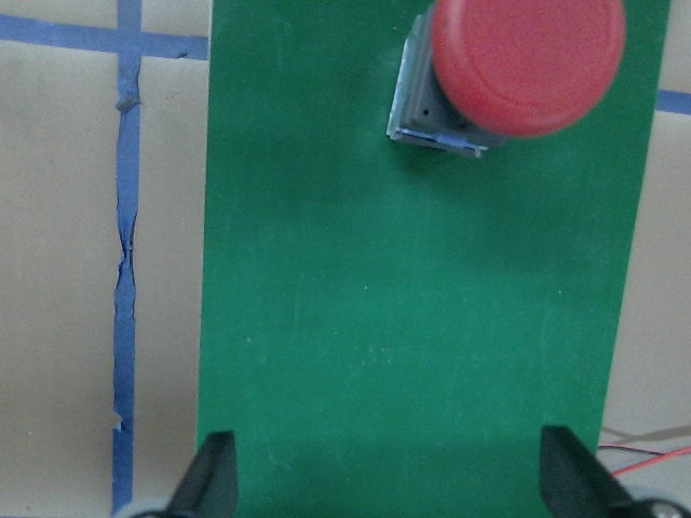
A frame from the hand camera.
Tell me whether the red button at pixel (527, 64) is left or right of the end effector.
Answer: right
